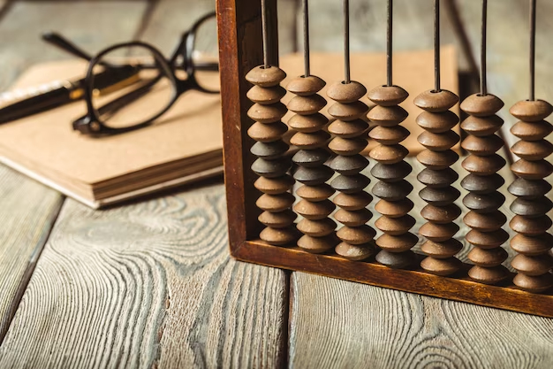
Distance between the abacus bead at <436, 100> and the eyeglasses at <144, 80> please
Give it in inches. No need to be exact. Tell me briefly.
About 12 inches apart.
What distance separates the abacus bead at <436, 100> from the camera (inches)? No need to be exact. Tell me briefly.
Around 21 inches.
Where along the depth axis is the black eyeglass frame at <164, 64>, counting from the camera (inches)? No need to be exact. Tell me briefly.
Maybe 29 inches.
